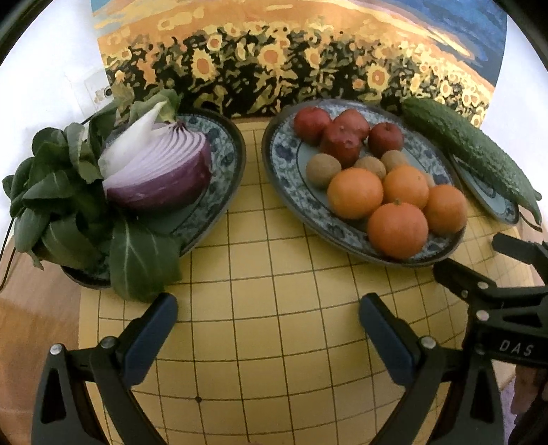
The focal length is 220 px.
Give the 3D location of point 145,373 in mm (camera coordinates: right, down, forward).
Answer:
(-51, 59, 59)

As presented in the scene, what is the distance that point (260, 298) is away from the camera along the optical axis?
0.11 m

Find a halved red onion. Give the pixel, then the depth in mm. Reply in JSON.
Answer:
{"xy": [159, 169], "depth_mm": 89}

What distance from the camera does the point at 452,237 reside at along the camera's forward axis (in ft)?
0.38

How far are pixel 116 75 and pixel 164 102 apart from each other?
130mm

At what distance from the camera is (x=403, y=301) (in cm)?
11.1

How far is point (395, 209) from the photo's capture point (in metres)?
0.10

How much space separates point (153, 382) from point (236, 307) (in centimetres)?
6.9

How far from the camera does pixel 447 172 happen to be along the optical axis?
150mm

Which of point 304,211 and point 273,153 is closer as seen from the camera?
point 304,211

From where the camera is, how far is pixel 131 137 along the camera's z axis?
96 mm

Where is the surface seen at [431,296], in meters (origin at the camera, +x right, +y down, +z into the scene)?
(0.106, 0.048, 0.111)

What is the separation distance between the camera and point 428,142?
0.17m

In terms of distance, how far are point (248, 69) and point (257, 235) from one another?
155 mm

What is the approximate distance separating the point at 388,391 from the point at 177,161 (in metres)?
0.17

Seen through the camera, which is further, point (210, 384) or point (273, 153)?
point (273, 153)

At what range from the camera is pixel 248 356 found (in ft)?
0.31

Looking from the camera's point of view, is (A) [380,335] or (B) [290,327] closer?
(A) [380,335]
